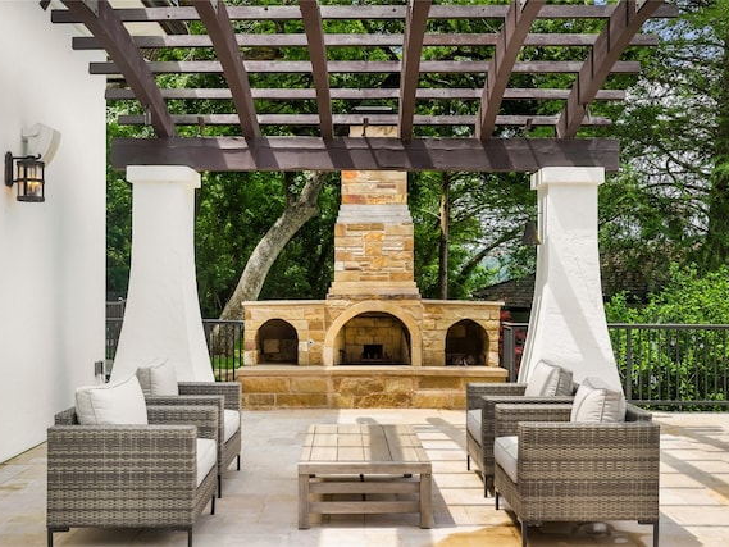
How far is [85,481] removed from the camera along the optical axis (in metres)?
3.94

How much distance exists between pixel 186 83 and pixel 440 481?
33.7 ft

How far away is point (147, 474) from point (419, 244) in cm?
1221

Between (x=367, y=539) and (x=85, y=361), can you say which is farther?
(x=85, y=361)

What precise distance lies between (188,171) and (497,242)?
9.75 m

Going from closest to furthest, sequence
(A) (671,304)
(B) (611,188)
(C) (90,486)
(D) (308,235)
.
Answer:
(C) (90,486)
(A) (671,304)
(B) (611,188)
(D) (308,235)

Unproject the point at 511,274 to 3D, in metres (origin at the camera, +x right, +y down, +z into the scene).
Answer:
(3.01, 0.03, 16.41)

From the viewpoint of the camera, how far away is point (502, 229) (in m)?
15.9

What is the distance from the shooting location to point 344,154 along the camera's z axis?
278 inches

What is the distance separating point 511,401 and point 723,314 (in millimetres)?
6454

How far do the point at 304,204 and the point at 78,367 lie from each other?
7.12 m

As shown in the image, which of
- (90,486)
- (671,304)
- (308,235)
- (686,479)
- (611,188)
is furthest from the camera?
(308,235)

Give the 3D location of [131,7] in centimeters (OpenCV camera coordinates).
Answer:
(-231, -264, 797)

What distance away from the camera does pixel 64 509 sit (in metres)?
3.94

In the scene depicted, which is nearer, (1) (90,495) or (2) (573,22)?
(1) (90,495)

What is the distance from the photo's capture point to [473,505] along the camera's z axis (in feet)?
16.2

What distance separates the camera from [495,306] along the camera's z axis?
9.21 m

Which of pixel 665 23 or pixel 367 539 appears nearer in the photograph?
pixel 367 539

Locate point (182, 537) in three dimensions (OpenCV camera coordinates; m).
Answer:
(-0.96, 1.40, 4.26)

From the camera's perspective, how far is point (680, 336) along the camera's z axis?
10.3 metres

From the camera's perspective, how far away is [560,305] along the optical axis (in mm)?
6938

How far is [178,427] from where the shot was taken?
4.00m

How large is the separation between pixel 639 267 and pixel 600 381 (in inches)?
356
